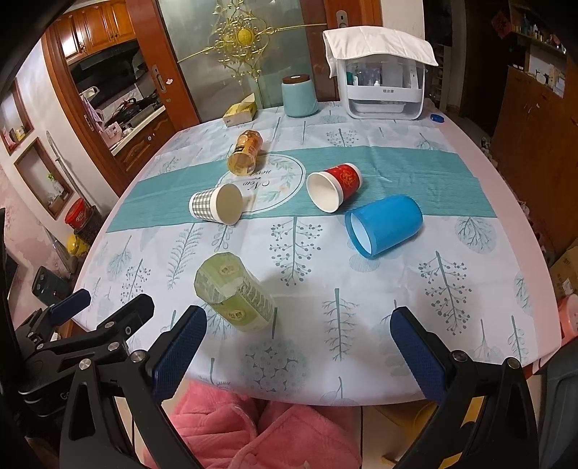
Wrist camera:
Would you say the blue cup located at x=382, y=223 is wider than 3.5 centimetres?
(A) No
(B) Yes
B
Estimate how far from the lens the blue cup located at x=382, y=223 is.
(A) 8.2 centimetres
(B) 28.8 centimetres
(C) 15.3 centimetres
B
